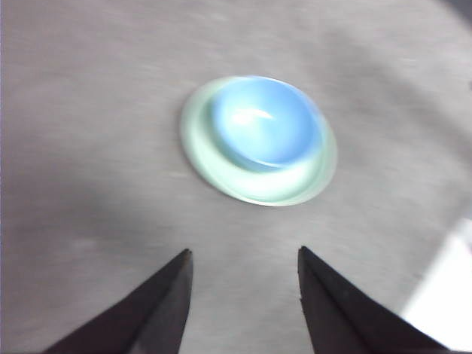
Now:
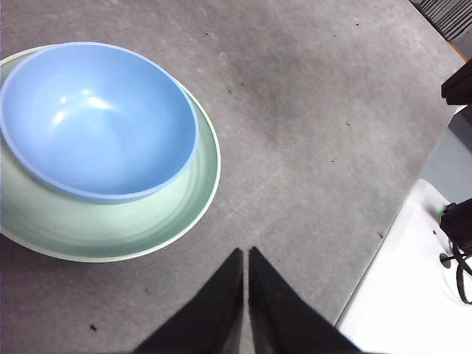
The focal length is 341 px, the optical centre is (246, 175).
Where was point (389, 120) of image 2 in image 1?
[440, 162]
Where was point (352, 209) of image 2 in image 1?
[394, 253]
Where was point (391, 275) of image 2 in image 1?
[431, 318]
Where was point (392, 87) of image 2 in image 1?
[446, 127]
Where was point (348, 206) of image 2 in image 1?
[390, 251]
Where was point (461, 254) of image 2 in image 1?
out of view
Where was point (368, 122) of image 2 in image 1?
[416, 166]
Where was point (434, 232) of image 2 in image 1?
out of view
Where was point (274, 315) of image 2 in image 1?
on the gripper
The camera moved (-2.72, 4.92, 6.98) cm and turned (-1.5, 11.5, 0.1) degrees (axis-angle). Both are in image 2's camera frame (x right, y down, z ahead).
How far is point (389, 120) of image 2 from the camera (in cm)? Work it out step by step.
Same point in image 1: (440, 162)
Lens distortion: small
Corrected for the turn = (440, 162) rotated by (1.5, -11.5, -0.1) degrees = (358, 154)
Disparity in y = 154 − 120 = 34 px
Pixels from centre = 154 − 175 = -21 px
Depth = (focal length × move down − pixels from centre × move ahead) ÷ disparity = (341 × 4.92 − (-21) × 6.98) ÷ 34 = (1677.72 − (-146.58)) ÷ 34 = 1824.3 ÷ 34 = 53.7 cm
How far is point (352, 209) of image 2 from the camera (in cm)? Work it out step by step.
Same point in image 1: (394, 253)
Lens distortion: small
Corrected for the turn = (394, 253) rotated by (1.5, -11.5, -0.1) degrees = (318, 239)
Disparity in x = 318 − 352 = -34 px
Pixels from centre = 318 − 246 = 72 px
Depth = (focal length × move right − pixels from centre × move ahead) ÷ disparity = (341 × (-2.72) − 72 × 6.98) ÷ (-34) = (-927.52 − 502.56) ÷ (-34) = -1430.08 ÷ (-34) = 42.1 cm
